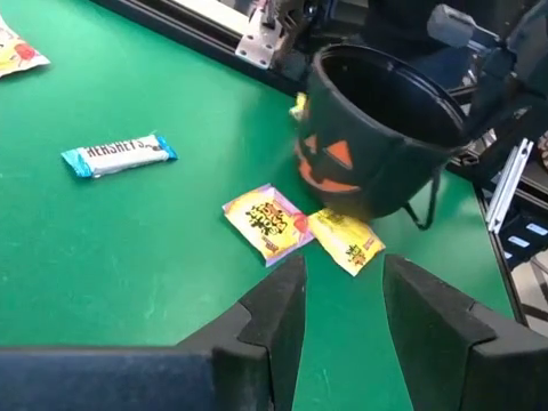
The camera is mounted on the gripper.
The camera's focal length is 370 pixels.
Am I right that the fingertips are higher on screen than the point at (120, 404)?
yes
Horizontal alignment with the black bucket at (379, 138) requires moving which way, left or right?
right
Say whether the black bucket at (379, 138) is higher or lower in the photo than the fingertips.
higher
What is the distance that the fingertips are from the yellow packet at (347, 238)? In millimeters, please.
about 295 mm
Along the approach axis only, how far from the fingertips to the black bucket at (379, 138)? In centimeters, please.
about 22.7 cm
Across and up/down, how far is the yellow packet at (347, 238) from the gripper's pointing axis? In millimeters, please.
24 mm to the right, 112 mm down
